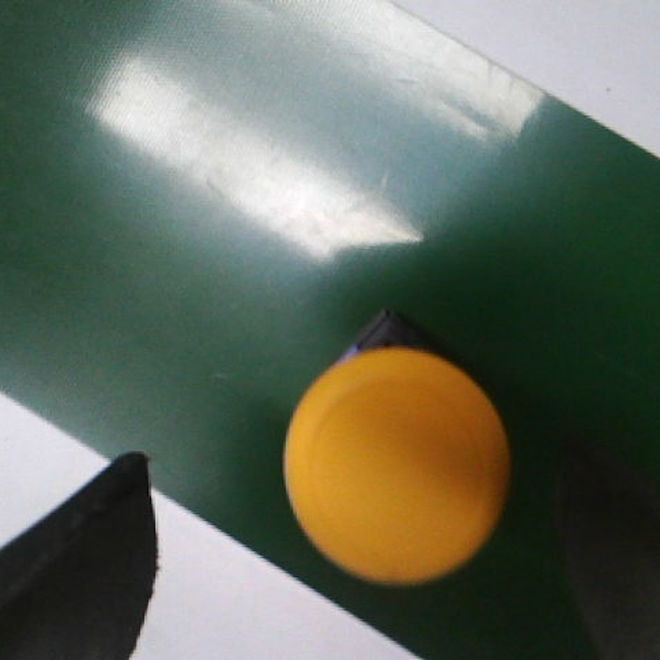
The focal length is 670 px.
A gripper closing on the yellow button needs an opening of about 0.04 meters.
From the viewpoint of this photo, the yellow button is 0.11 meters away.
